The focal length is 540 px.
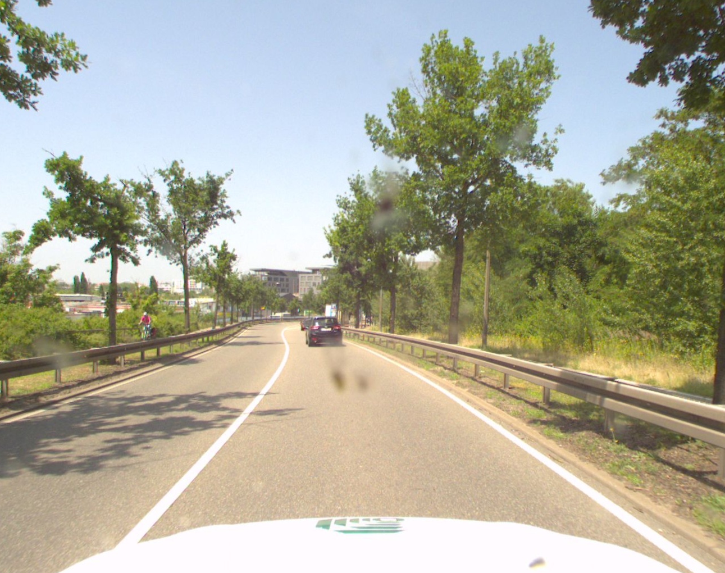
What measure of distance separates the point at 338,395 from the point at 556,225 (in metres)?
35.1

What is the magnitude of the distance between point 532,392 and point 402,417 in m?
2.97

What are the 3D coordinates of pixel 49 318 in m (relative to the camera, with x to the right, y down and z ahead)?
(-11.85, 1.22, 20.33)

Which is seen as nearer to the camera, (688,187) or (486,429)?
(486,429)

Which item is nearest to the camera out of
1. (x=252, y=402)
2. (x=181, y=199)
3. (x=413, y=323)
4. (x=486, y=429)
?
(x=486, y=429)

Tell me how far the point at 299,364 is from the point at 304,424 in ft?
32.9

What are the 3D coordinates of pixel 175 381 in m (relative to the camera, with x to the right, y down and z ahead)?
(-4.63, 2.31, 13.27)

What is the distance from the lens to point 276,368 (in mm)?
16198

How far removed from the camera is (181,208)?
2852 cm

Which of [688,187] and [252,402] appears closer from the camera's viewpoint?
[252,402]

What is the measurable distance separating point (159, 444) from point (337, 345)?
23129 mm

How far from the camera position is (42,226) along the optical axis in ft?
50.0

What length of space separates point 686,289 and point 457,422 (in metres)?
16.4

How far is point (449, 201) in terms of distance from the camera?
16.9 metres

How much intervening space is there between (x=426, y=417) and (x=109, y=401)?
6.11 m

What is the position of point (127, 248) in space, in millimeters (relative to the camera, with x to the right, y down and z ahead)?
(-7568, -1211, 17460)

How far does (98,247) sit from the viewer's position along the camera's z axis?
16.4 meters

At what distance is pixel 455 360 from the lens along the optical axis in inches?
576

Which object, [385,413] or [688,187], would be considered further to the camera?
[688,187]

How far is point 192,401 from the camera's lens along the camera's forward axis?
32.2 ft

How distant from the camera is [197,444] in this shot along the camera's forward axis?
649 centimetres

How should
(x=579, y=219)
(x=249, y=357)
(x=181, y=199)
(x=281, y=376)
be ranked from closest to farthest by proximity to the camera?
(x=281, y=376) → (x=249, y=357) → (x=181, y=199) → (x=579, y=219)

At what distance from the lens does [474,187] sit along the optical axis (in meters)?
17.4
